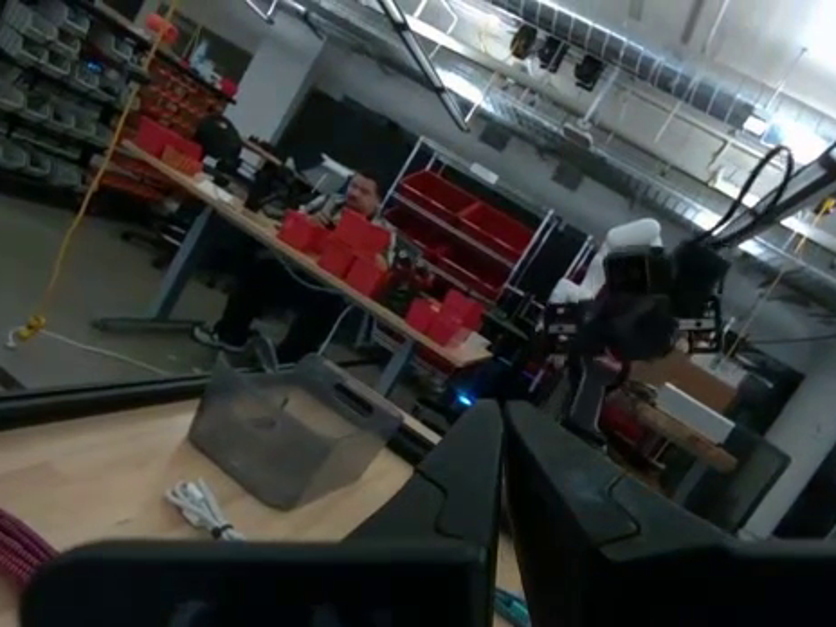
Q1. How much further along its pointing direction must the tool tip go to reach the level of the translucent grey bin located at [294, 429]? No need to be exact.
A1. ~34 cm

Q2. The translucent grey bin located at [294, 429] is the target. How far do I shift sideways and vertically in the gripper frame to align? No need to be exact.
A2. left: 15 cm / down: 19 cm

